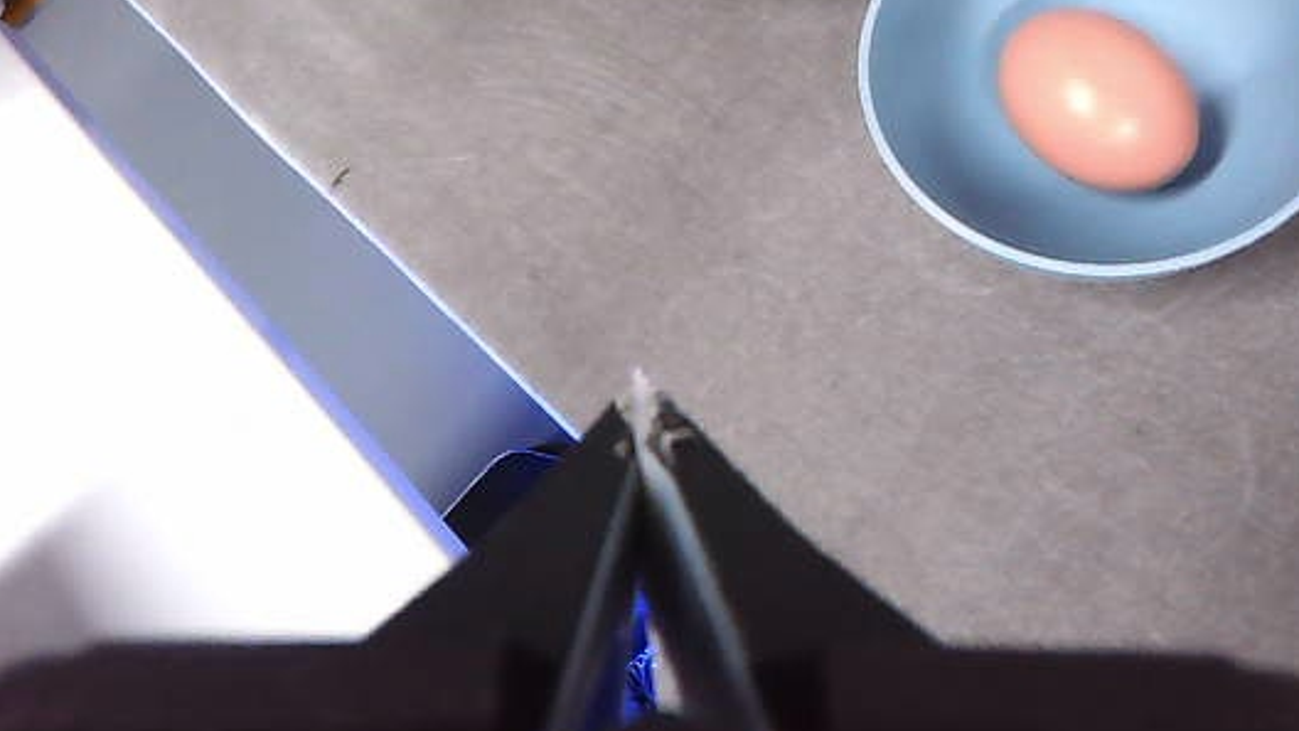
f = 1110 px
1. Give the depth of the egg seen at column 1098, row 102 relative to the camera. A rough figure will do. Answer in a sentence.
The egg seen at column 1098, row 102 is at a depth of 0.30 metres.
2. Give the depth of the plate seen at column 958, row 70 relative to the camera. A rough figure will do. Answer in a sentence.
The plate seen at column 958, row 70 is at a depth of 0.33 metres.
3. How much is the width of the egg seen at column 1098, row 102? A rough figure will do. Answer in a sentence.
The egg seen at column 1098, row 102 is approximately 0.06 metres in width.
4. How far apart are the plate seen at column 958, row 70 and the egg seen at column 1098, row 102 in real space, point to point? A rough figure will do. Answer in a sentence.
Between the plate seen at column 958, row 70 and the egg seen at column 1098, row 102, the distance is 0.05 metres.
